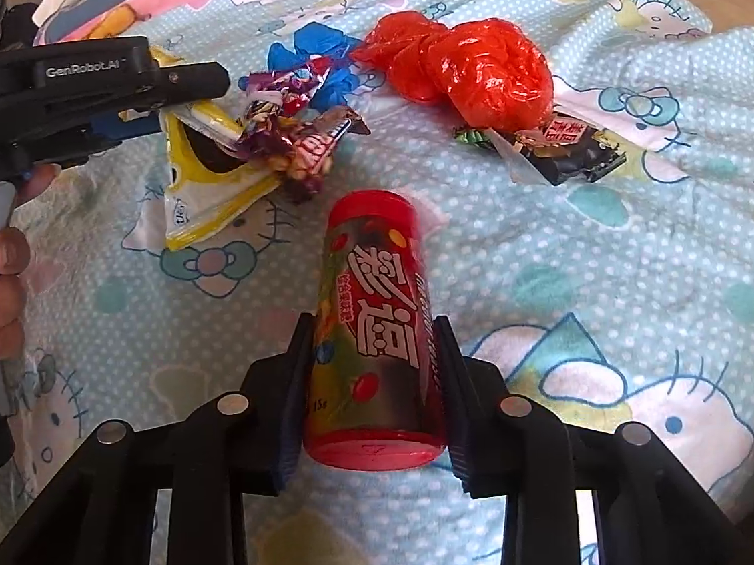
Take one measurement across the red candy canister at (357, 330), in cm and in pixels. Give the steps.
Real size: about 3.1 cm
Endpoints: (314, 330), (432, 330)
Size in pixels = 432 - 314 = 118 px
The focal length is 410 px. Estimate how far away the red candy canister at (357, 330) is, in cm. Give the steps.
Distance = focal length * real size / size in pixels = 410 * 3.1 / 118 = 10.8 cm
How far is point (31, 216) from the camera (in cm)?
25.3
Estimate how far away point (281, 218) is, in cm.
18.6
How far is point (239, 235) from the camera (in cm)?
18.4
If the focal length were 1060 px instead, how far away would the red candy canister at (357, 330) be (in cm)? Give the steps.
Distance = focal length * real size / size in pixels = 1060 * 3.1 / 118 = 27.8 cm
